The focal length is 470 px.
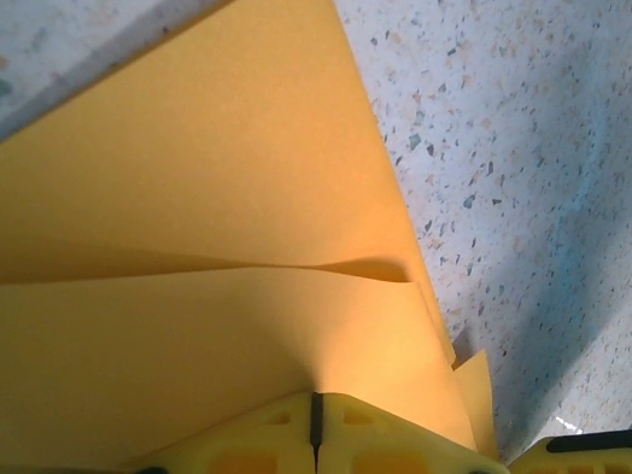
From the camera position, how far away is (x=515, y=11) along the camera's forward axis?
0.333ft

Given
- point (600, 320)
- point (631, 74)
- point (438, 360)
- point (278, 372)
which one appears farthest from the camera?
point (600, 320)

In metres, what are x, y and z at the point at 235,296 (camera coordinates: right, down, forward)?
(-0.012, 0.009, 0.072)

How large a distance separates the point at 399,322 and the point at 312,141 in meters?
0.047

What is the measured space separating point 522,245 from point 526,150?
2.8 centimetres

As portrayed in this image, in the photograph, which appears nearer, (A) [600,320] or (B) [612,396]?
(A) [600,320]

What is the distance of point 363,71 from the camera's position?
0.079 meters

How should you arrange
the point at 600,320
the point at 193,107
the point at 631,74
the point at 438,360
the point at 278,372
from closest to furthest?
the point at 193,107 → the point at 278,372 → the point at 438,360 → the point at 631,74 → the point at 600,320

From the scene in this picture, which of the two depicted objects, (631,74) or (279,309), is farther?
(631,74)

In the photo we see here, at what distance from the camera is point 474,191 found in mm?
110

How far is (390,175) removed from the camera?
3.47 inches

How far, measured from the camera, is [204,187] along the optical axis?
6.5cm

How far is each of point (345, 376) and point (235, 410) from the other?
0.084 ft

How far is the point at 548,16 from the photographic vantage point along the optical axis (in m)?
0.110

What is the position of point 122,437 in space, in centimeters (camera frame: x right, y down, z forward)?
(-2.8, 2.9, 6.6)

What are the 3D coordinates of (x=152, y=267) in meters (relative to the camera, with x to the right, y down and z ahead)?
(-0.022, 0.004, 0.063)

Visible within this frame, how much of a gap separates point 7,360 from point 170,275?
0.070ft

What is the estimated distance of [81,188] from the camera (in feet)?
0.181

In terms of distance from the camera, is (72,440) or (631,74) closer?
(72,440)

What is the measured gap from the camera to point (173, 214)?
0.063 meters

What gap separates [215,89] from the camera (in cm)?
6.2

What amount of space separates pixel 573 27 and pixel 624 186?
8.0cm
